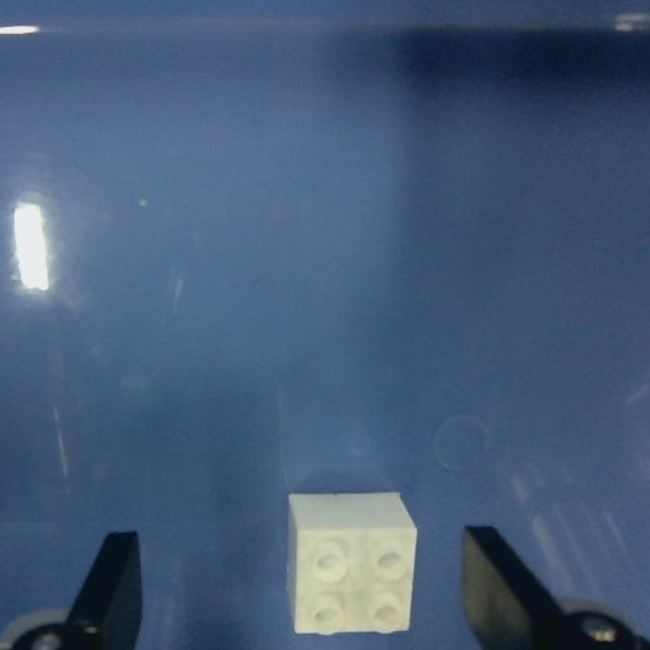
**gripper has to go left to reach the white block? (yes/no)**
No

